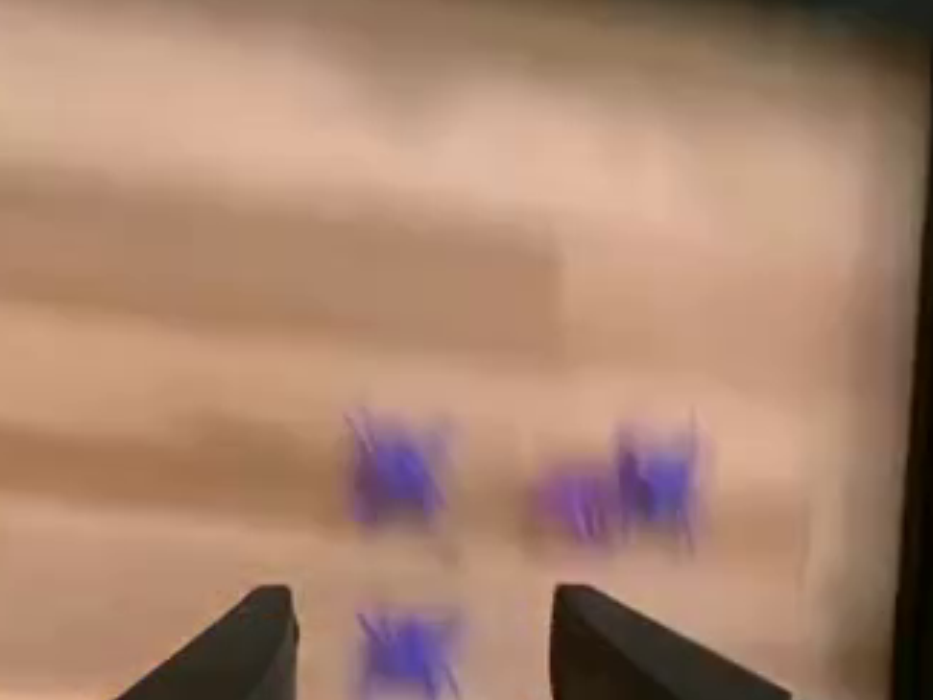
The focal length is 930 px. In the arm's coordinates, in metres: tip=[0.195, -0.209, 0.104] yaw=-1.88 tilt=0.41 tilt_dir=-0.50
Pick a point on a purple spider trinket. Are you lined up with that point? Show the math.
Purple spider trinket: at (410, 638)
Spot straight below the gripper: (352, 560)
Error right in the image ~ 0.014 m
Error up in the image ~ -0.019 m
Image right, in the arm's axes = (cos(yaw), sin(yaw)) = (cos(-1.88), sin(-1.88)) = (-0.304, -0.953)
Image up, in the arm's axes = (-sin(yaw), cos(yaw)) = (0.953, -0.304)
Move = error right * image right + error up * image up = 0.014 * (-0.304, -0.953) + (-0.019) * (0.953, -0.304) = (-0.022, -0.008) m
Goal = tip + move = (0.195, -0.209) + (-0.022, -0.008) = (0.173, -0.217) m
Distance to move = sqrt((-0.022)**2 + (-0.008)**2) = 0.023 m
Lined up (within 0.02 m)? 0.023 >= 0.02, so no
